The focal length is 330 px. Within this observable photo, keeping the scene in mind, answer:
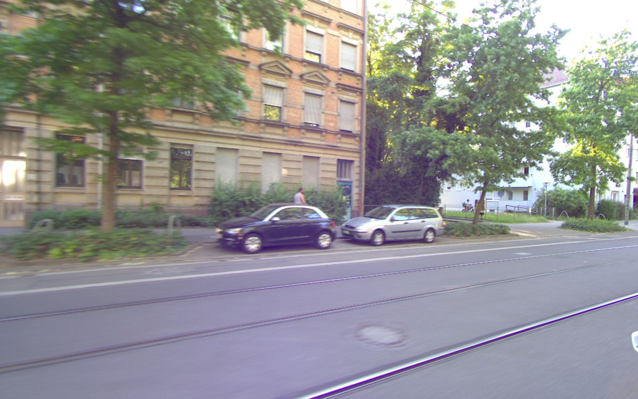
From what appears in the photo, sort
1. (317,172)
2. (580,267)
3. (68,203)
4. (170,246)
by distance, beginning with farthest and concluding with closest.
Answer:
(317,172) > (68,203) > (170,246) > (580,267)

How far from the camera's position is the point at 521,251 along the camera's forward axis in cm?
1017

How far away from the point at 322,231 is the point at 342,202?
6.92 metres

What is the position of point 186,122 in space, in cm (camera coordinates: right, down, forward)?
(-598, -334, 1516)

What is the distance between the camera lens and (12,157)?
12435 millimetres

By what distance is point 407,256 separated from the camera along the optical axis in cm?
877

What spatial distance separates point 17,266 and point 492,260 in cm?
1094

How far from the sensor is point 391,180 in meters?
23.1

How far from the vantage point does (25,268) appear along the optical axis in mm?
7203

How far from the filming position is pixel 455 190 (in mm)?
49343

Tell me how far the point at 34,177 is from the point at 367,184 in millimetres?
17963

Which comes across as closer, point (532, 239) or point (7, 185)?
point (7, 185)

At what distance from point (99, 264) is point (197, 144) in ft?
28.3

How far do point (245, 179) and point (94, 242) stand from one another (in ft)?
28.5

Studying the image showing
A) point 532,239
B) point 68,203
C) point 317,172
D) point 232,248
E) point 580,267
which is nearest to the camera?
point 580,267

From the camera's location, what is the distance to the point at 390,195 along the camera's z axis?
23.0m

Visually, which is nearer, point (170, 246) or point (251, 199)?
point (170, 246)

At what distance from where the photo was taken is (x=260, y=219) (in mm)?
10197

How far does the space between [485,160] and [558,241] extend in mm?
4458

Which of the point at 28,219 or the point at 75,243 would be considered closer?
the point at 75,243

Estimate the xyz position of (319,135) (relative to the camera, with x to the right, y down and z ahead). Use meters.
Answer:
(0.01, -3.43, 18.71)

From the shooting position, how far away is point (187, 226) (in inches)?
539

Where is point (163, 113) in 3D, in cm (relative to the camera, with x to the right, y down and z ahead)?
(-679, -359, 1472)
